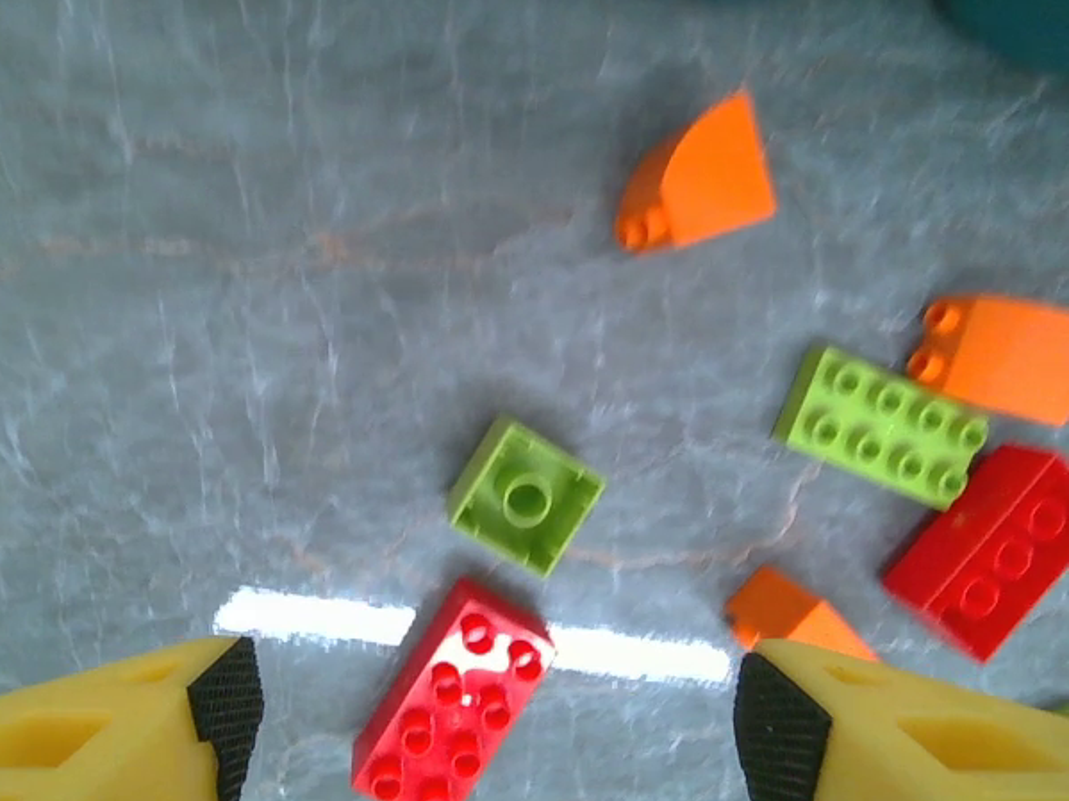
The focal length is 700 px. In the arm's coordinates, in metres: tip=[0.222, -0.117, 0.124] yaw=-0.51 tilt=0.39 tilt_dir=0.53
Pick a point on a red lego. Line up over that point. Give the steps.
Red lego: pixel (454, 703)
Spot straight below the gripper: (422, 487)
Error right in the image ≈ 0.005 m
Error up in the image ≈ -0.057 m
Image right, in the arm's axes = (cos(yaw), sin(yaw)) = (cos(-0.51), sin(-0.51)) = (0.873, -0.488)
Image up, in the arm's axes = (-sin(yaw), cos(yaw)) = (0.488, 0.873)
Move = error right × image right + error up × image up = 0.005 × (0.873, -0.488) + (-0.057) × (0.488, 0.873) = (-0.023, -0.052) m
Goal = tip + move = (0.222, -0.117) + (-0.023, -0.052) = (0.199, -0.169) m
Length of the move = √((-0.023)² + (-0.052)²) = 0.057 m
Lined up already (within 0.02 m)? 0.057 ≥ 0.02, so no
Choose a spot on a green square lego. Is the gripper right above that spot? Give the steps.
Green square lego: pixel (523, 496)
Spot straight below the gripper: (422, 487)
Error right in the image ≈ 0.026 m
Error up in the image ≈ 0.000 m
Image right, in the arm's axes = (cos(yaw), sin(yaw)) = (cos(-0.51), sin(-0.51)) = (0.873, -0.488)
Image up, in the arm's axes = (-sin(yaw), cos(yaw)) = (0.488, 0.873)
Move = error right × image right + error up × image up = 0.026 × (0.873, -0.488) + 0.000 × (0.488, 0.873) = (0.023, -0.013) m
Goal = tip + move = (0.222, -0.117) + (0.023, -0.013) = (0.245, -0.130) m
Length of the move = √(0.023² + (-0.013)²) = 0.026 m
Lined up (within 0.02 m)? 0.026 ≥ 0.02, so no
